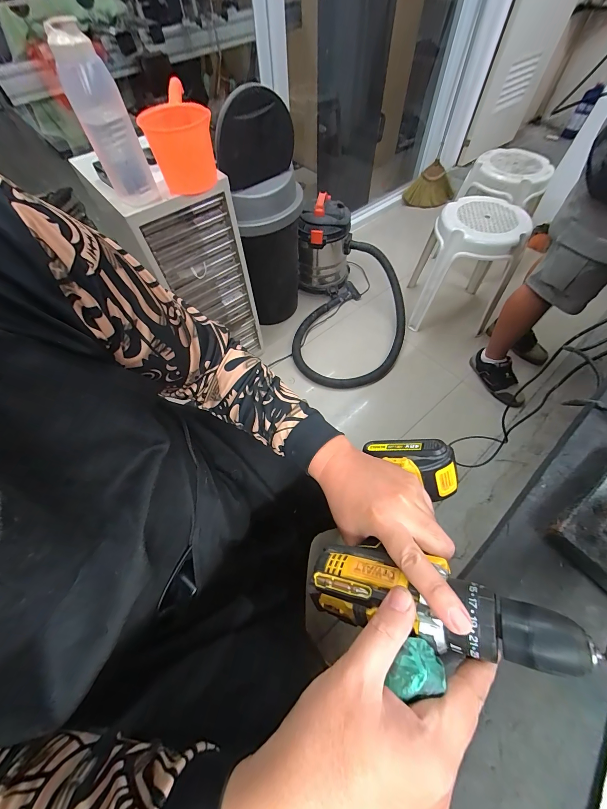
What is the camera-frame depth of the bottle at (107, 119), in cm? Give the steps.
Edge pixels: (54, 16), (142, 194)
True size parallel to the image plane ≈ 41.6 cm
Apparent size = √((142 − 54)² + (194 − 16)²) = 199 px
Focal length ≈ 290 px
Distance = focal length × true size / apparent size = 290 × 41.6 / 199 = 60.6 cm
